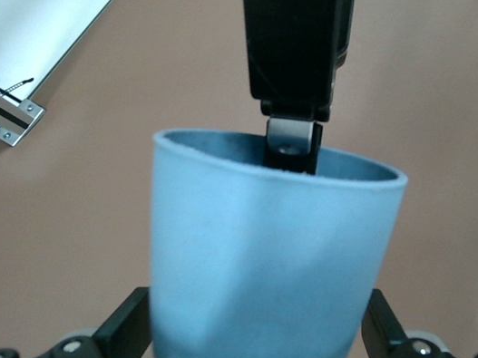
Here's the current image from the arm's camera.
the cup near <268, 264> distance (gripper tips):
7 centimetres
